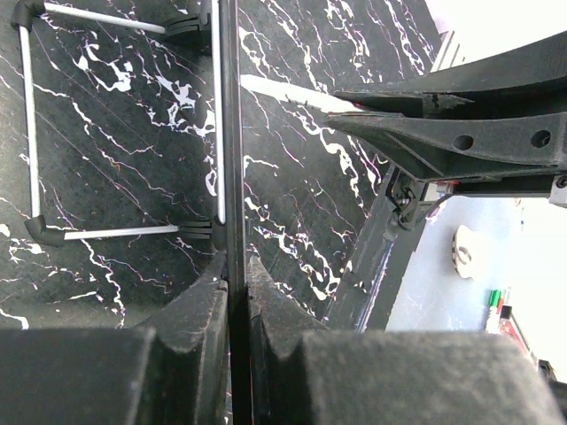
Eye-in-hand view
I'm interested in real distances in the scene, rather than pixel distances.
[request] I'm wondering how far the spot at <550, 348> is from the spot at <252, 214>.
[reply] 99.0 cm
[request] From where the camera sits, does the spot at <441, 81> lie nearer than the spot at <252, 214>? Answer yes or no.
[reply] yes
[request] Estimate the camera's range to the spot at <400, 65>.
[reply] 58.6 cm
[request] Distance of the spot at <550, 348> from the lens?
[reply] 100.0 cm
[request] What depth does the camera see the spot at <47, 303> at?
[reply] 23.0 cm
